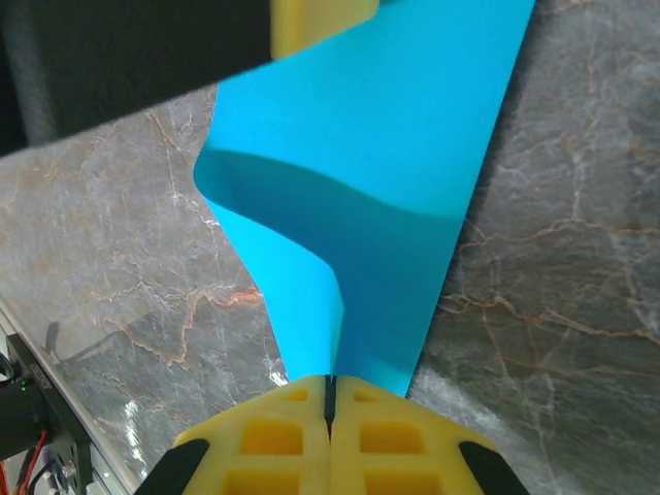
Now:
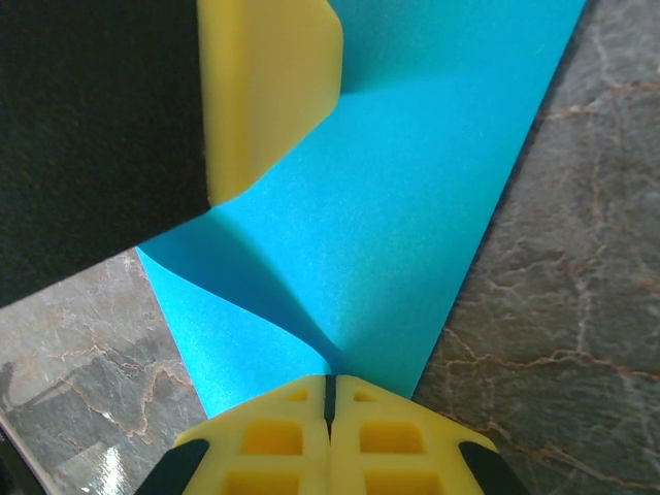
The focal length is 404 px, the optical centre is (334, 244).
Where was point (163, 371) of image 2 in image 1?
[203, 297]
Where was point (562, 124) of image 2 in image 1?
[563, 15]
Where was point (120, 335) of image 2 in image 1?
[165, 268]
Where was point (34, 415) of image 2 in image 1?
[81, 362]
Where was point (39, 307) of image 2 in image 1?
[91, 253]
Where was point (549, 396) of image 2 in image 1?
[548, 264]
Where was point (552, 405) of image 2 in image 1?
[550, 272]
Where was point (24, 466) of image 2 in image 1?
[69, 410]
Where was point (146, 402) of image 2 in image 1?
[187, 329]
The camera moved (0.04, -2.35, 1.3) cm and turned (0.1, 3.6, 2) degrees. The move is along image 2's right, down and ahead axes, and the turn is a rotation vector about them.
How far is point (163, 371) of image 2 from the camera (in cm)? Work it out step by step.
Same point in image 1: (203, 297)
Lens distortion: small
Without the rotation = (203, 297) rotated by (-0.1, -3.6, -2) degrees = (176, 304)
Shift in y = 304 - 371 = -67 px
Pixels from centre = 304 - 244 = 60 px
Depth = (focal length × move down - pixels from centre × move ahead) / shift = (404 × (-2.35) - 60 × 1.3) / (-67) = (-949.4 - 78) / (-67) = -1027.4 / (-67) = 15.3 cm
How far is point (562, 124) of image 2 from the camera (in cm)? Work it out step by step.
Same point in image 1: (563, 15)
Lens distortion: small
Without the rotation = (563, 15) rotated by (-0.1, -3.6, -2) degrees = (523, 16)
Shift in y = 16 - 124 = -108 px
Pixels from centre = 16 - 244 = -228 px
Depth = (focal length × move down - pixels from centre × move ahead) / shift = (404 × (-2.35) - (-228) × 1.3) / (-108) = (-949.4 - (-296.4)) / (-108) = -653 / (-108) = 6.0 cm
